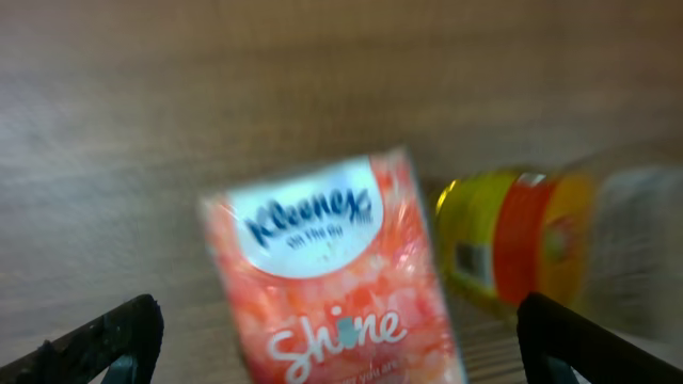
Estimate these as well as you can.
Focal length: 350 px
If I'm the end effector, what's the offset to the package at (318, 235) from my fingertips? (in mm) Digits only. Positive means right and down and forward.
[-5, -28, -2]
